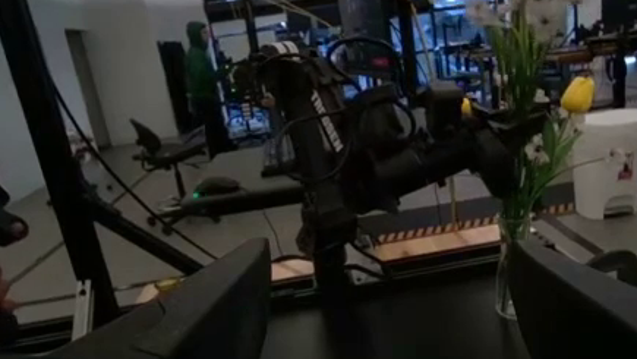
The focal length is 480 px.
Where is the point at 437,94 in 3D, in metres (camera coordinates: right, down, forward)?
(0.134, -0.095, 0.523)

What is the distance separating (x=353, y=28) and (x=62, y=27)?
529.5 centimetres

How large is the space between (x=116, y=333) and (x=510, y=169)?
48.9 cm

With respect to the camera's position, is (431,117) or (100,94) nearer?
(431,117)

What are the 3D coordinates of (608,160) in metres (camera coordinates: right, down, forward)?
(1.704, -0.112, 2.658)

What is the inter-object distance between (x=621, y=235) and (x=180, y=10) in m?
5.151

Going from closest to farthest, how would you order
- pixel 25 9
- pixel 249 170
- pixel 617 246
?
pixel 25 9, pixel 249 170, pixel 617 246

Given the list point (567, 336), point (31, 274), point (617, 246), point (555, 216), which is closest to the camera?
point (567, 336)

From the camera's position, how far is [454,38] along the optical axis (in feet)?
17.644

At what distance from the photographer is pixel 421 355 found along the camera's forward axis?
599 mm

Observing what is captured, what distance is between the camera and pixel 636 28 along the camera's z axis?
13.464 feet

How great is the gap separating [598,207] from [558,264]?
319.1 cm

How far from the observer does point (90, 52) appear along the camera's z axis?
578.3 cm

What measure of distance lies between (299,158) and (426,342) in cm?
31.6

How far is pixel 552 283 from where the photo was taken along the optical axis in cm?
8.2

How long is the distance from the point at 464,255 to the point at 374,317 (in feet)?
0.725

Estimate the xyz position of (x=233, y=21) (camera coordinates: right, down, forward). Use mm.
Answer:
(-984, -1856, 5607)

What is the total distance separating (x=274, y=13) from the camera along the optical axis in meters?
5.436

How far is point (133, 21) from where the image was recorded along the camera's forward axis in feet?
18.744

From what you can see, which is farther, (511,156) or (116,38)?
(116,38)

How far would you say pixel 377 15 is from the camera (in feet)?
3.964

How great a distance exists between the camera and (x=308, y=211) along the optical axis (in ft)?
2.425

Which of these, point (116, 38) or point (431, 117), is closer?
point (431, 117)
